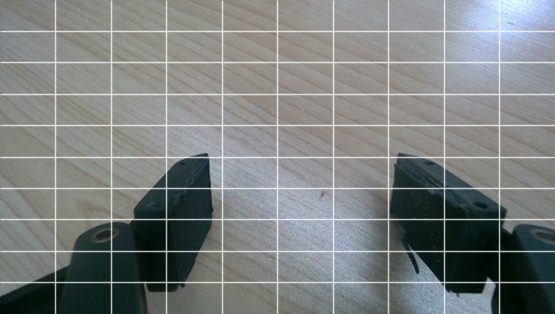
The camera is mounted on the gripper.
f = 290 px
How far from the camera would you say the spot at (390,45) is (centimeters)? Around 15.2cm
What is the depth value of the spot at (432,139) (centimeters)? Around 12.3cm
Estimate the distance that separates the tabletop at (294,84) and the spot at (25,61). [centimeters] Around 14.0cm
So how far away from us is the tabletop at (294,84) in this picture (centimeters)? Around 13.9cm
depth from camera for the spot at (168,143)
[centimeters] Around 12.3cm
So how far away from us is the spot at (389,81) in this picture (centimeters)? Around 13.9cm
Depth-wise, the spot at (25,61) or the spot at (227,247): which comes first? The spot at (227,247)
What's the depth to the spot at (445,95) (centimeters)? Around 13.5cm
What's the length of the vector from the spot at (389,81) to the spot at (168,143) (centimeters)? Around 10.8cm
